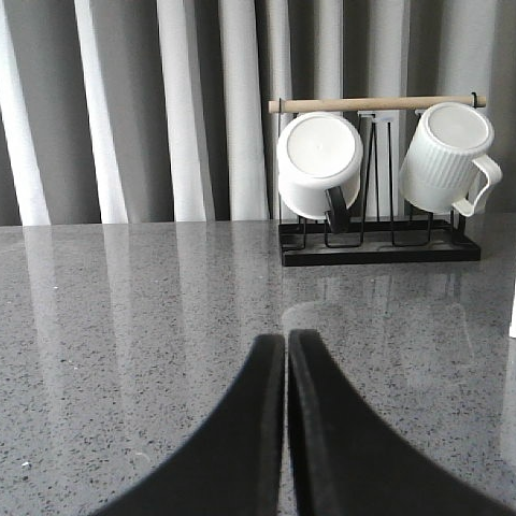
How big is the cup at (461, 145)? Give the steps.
True size ≈ 11.7 cm
Edge pixels: (436, 212), (475, 109)
Size in the image = √((475 - 436)² + (212 - 109)²) = 110 px
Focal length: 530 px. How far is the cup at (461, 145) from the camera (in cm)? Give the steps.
Depth = focal length · true size / size in the image = 530 · 11.7 / 110 = 56.4 cm
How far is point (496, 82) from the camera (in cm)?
77.7
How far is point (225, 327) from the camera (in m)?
0.45
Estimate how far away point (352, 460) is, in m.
0.07
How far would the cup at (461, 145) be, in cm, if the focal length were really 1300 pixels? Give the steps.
Depth = focal length · true size / size in the image = 1300 · 11.7 / 110 = 138.3 cm
